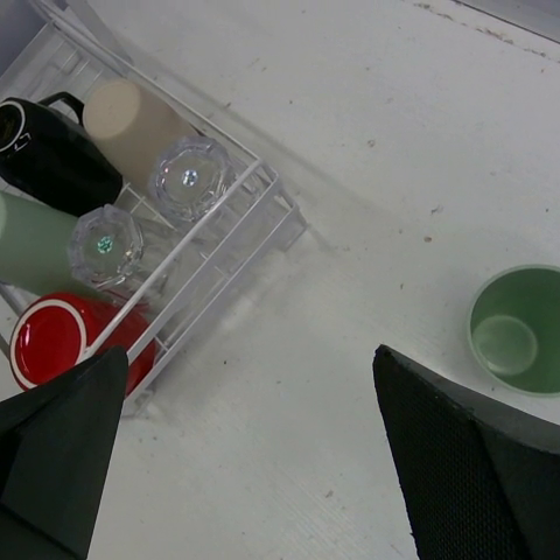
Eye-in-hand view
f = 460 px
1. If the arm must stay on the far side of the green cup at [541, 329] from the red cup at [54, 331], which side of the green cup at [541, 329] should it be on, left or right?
right
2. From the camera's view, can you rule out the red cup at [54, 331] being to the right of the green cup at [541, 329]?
yes
